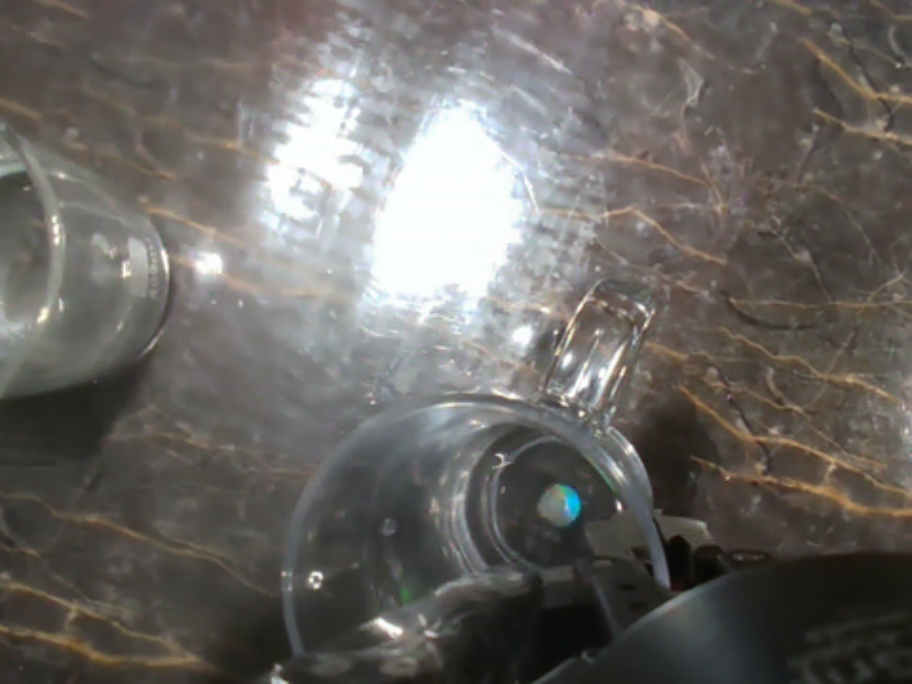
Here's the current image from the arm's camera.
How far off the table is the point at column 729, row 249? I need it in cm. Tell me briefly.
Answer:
Its height is 0.0 cm.
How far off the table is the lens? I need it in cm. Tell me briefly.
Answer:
The camera is at 33.2 cm.
